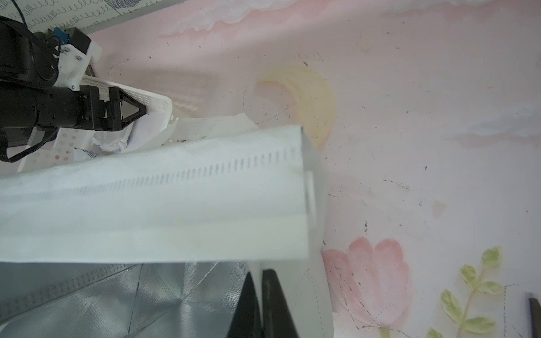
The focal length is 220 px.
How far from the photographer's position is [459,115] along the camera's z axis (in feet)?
0.969

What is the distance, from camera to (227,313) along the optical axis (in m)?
0.308

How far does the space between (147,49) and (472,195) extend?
1.966 ft

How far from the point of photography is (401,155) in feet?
1.005

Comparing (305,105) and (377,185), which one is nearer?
(377,185)

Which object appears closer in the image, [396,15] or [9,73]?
[9,73]

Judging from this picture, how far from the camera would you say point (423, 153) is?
0.985 ft

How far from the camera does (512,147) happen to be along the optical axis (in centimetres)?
27.9

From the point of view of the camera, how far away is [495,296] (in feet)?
0.879

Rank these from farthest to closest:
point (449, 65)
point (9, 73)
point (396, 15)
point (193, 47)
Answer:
1. point (193, 47)
2. point (396, 15)
3. point (449, 65)
4. point (9, 73)

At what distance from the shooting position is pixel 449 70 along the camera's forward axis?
304mm

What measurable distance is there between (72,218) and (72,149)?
48.6cm

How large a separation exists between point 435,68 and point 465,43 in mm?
46

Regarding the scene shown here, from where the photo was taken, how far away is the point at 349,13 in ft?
1.138

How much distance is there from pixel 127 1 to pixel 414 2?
575 millimetres

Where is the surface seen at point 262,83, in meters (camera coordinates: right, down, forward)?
(-0.015, -0.138, 0.370)

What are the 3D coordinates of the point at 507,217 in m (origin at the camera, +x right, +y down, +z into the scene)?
(0.273, 0.051, 0.273)

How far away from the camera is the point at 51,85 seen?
28.2cm

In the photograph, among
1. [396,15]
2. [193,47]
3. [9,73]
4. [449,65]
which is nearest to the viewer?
[9,73]

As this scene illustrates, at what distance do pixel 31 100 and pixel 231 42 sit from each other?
0.307 m

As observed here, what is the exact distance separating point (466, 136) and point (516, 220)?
0.102m

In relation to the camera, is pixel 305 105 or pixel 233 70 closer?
pixel 305 105

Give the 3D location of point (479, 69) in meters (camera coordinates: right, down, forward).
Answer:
(0.271, -0.122, 0.296)
